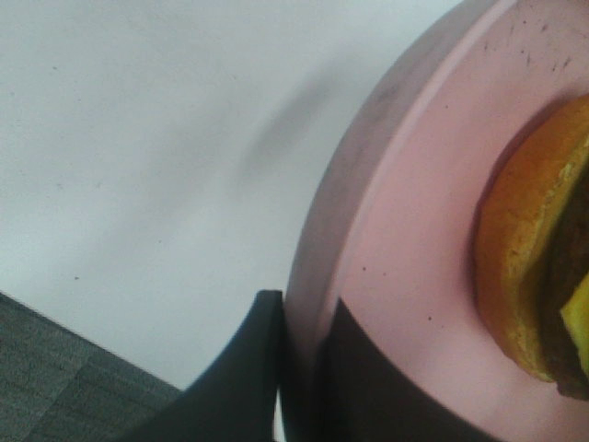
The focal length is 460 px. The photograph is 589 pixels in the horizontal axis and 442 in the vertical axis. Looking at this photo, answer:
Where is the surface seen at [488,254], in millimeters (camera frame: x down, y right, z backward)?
(16, 59, -142)

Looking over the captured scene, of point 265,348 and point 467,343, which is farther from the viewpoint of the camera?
point 467,343

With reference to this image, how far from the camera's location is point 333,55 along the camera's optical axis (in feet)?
0.89

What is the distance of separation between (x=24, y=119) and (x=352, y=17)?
183 mm

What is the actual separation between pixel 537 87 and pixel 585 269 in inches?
2.11

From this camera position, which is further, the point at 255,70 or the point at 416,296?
the point at 255,70

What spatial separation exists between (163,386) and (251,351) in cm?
19.2

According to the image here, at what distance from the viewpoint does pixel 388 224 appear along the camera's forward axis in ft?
0.41

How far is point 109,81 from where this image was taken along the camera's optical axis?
0.21 m

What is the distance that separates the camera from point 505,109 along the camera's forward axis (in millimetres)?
135

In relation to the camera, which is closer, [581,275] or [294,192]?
[581,275]

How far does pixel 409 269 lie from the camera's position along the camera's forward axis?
133 mm

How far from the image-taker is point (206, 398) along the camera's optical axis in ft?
0.23

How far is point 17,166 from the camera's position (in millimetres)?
194

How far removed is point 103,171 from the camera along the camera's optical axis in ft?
0.70

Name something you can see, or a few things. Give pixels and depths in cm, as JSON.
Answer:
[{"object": "burger", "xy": [529, 267], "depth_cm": 13.4}, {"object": "flat pink plate", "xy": [414, 221], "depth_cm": 13.1}]

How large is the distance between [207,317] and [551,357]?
0.17 meters

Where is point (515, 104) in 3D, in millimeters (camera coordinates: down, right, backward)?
(-29, 65, -136)
